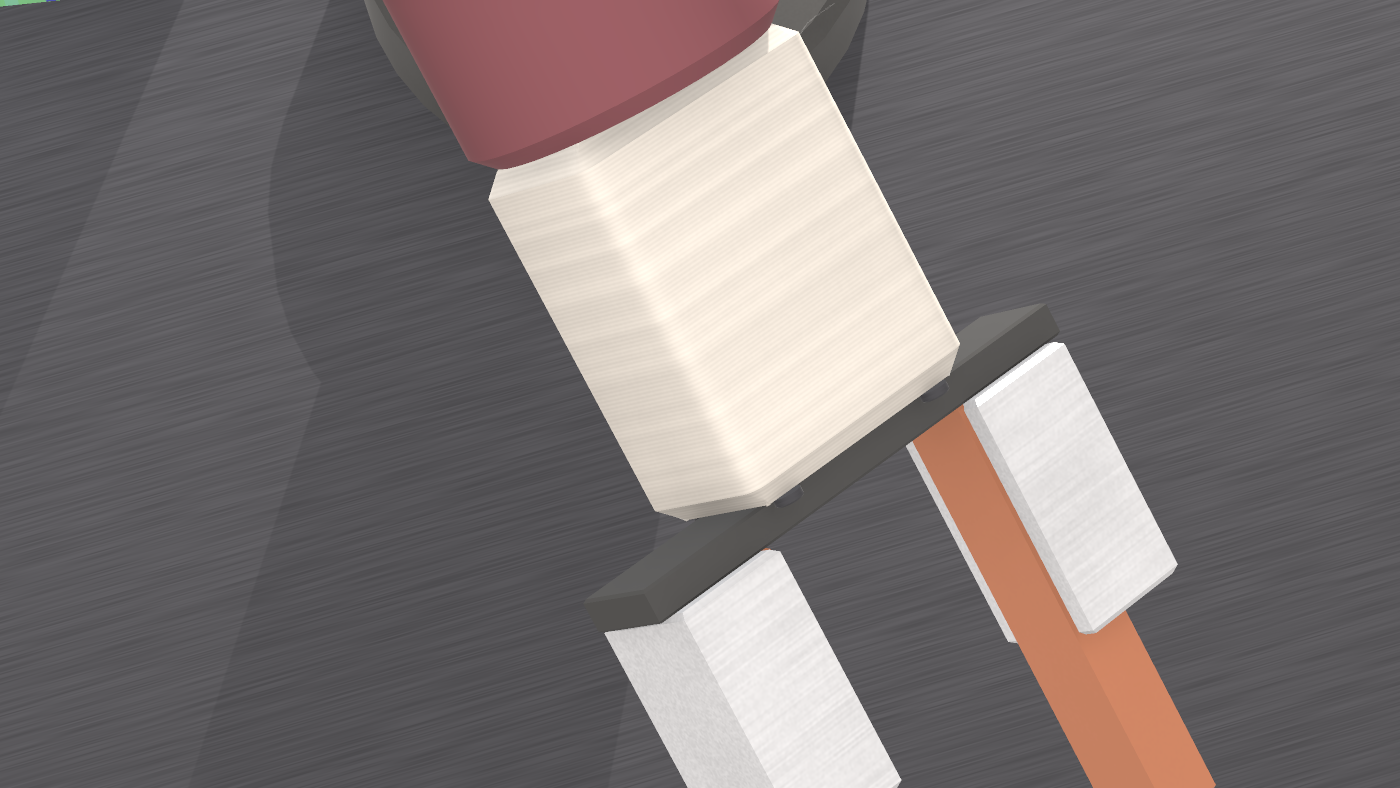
- Depth of the spot at pixel [367, 5] from the viewer?
- 128 cm
- Depth of the spot at pixel [373, 13] from the viewer?
- 127 cm
- Depth of the spot at pixel [1240, 250] from the viewer?
- 126 cm
- Depth of the spot at pixel [1078, 448] from the viewer?
- 81 cm
